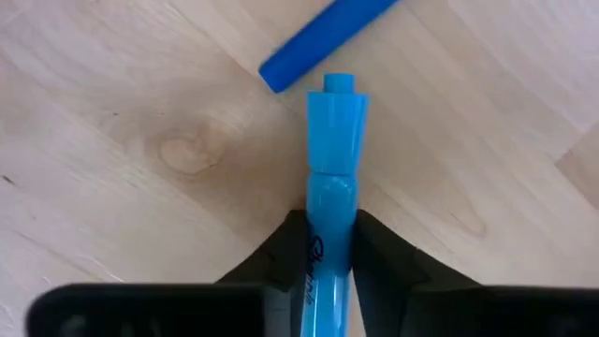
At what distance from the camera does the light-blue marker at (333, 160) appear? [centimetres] It's roughly 9 cm from the lens.
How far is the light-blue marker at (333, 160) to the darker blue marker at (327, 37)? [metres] Best guess: 0.04 m.
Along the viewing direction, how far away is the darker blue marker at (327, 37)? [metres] The depth is 0.09 m.
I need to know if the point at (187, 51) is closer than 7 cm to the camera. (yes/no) no
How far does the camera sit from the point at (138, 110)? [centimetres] About 10 cm from the camera.
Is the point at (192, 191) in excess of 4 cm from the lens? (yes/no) yes
